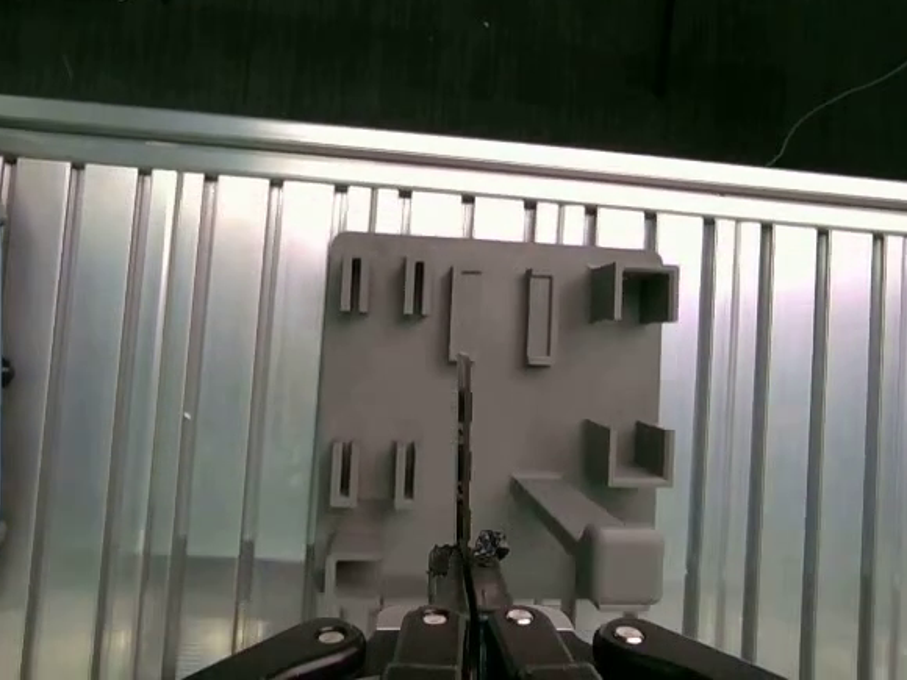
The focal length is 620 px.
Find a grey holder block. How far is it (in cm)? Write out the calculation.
Location: (632, 460)
Endpoints: (586, 454), (673, 456)
Size in the image = sqrt((673 - 586)**2 + (456 - 454)**2) = 87 px
Real size ~ 4.9 cm
Distance from the camera = focal length * real size / size in the image = 620 * 4.9 / 87 = 34.9 cm
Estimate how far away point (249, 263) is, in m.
0.375
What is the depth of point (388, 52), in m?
1.198
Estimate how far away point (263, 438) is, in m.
0.371
